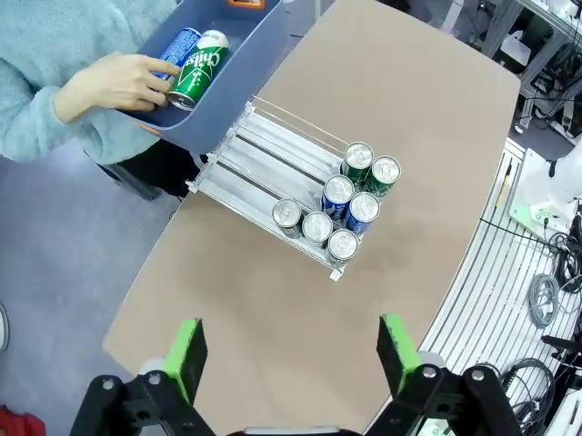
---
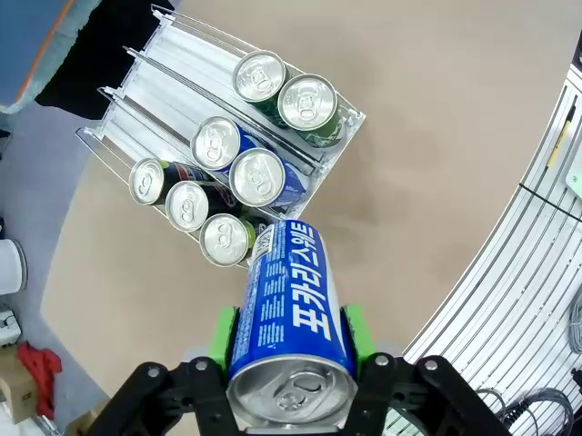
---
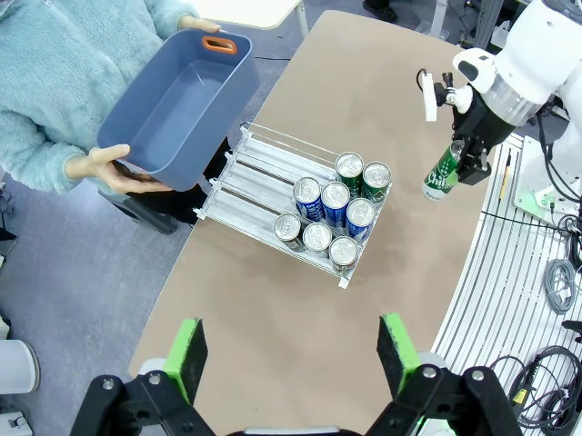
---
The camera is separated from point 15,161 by 18.7 inches.
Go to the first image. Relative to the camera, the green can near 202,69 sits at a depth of 17.5 inches.
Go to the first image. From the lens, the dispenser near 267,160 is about 27.9 inches away.
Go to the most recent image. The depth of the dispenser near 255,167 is 30.1 inches.
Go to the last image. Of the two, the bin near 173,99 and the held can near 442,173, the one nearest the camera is the held can.
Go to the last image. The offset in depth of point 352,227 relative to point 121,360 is -38.3 inches.
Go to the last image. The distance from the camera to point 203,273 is 28.4 inches.
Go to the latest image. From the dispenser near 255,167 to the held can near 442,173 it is 16.9 inches.
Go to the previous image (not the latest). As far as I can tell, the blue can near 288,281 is 5.5 inches from the camera.
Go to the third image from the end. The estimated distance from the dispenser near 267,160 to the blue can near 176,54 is 12.3 inches.
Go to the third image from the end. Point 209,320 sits 25.6 inches from the camera.
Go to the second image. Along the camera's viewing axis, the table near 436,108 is 14.8 inches out.
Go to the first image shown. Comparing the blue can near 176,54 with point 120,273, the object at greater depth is point 120,273.
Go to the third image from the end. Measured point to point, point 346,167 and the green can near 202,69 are 11.9 inches apart.
